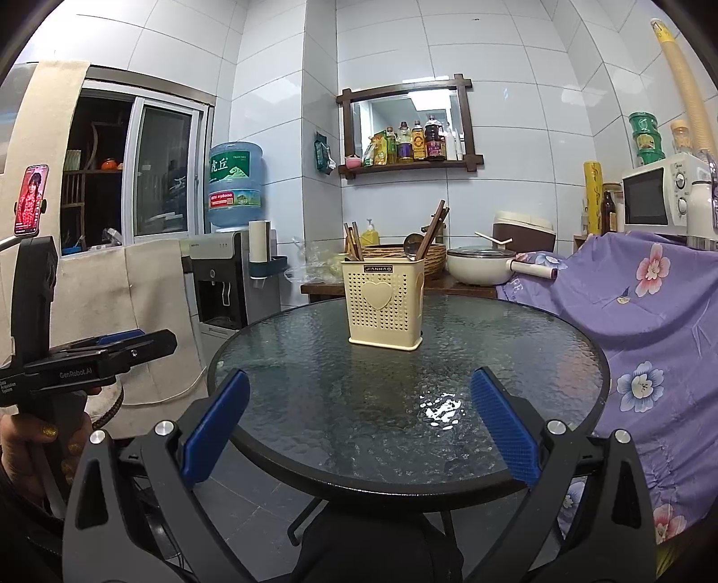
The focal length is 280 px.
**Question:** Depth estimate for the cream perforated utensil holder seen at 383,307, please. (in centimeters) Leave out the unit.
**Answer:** 47.8

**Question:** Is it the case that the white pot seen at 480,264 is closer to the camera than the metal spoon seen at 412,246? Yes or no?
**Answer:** no

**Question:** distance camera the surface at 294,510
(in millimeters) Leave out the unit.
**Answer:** 728

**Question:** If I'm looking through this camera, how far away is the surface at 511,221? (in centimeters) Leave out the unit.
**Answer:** 102.5

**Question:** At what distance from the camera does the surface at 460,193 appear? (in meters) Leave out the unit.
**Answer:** 1.290

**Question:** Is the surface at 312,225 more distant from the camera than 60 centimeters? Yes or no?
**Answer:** yes

